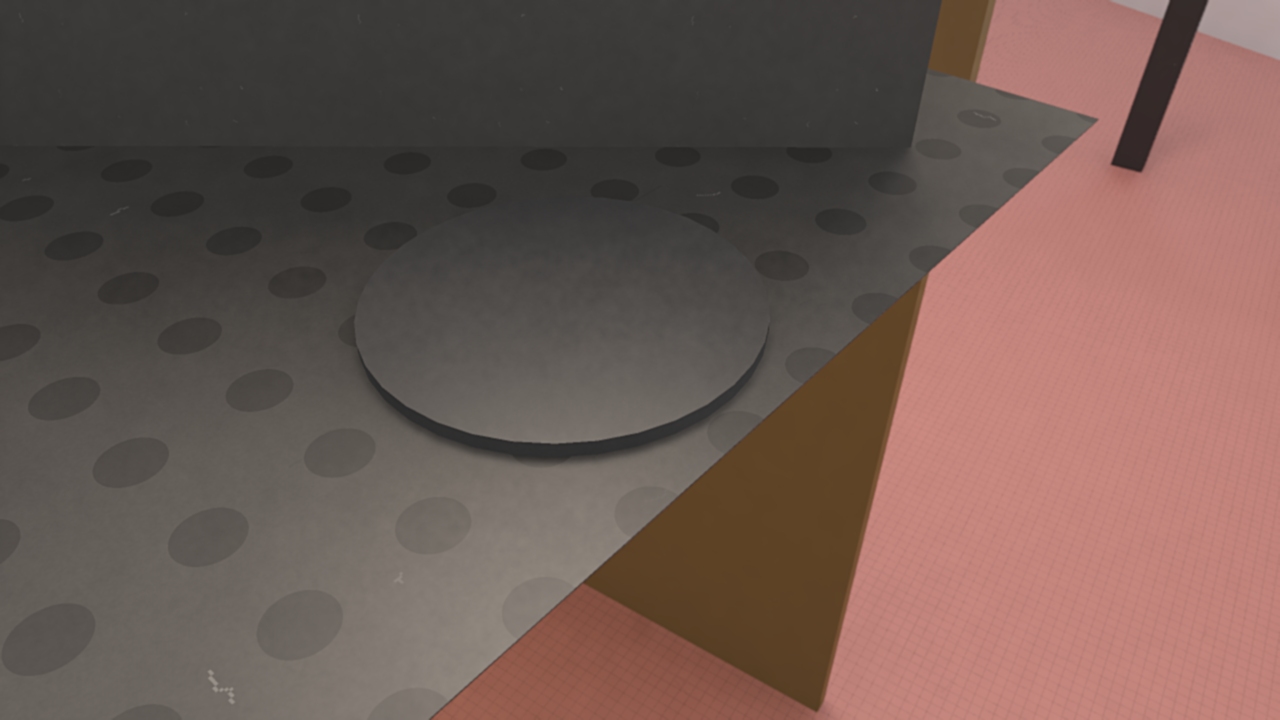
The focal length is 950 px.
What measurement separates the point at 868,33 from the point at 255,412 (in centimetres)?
20.1

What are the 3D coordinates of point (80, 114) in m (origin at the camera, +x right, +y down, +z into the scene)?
(-0.173, -0.076, 0.296)

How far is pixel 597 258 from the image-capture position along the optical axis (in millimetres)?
248

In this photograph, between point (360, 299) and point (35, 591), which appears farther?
point (360, 299)

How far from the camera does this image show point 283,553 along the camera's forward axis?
0.18m

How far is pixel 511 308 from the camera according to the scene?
0.23 m

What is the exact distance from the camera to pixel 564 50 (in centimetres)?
28.5

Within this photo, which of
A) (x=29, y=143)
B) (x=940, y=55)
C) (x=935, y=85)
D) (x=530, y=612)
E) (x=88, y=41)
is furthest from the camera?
(x=940, y=55)

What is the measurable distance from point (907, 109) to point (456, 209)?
0.14 m

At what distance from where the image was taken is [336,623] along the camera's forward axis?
16.6cm

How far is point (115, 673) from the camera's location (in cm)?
15.8

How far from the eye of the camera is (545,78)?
0.29 m

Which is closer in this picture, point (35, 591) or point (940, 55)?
point (35, 591)

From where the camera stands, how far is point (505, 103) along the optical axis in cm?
29.6

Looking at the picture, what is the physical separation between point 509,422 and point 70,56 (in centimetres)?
19.5

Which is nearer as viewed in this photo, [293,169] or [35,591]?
[35,591]

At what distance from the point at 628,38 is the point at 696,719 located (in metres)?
1.03

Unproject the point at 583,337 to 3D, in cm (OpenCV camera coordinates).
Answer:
(-1.3, -0.5, 22.3)

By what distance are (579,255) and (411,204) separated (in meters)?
0.06

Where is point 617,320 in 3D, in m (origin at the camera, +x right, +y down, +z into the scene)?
(-0.005, -0.009, 0.228)

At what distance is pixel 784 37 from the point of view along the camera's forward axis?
0.28m

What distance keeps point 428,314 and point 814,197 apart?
0.398ft

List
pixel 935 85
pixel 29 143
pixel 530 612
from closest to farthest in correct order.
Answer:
1. pixel 530 612
2. pixel 29 143
3. pixel 935 85
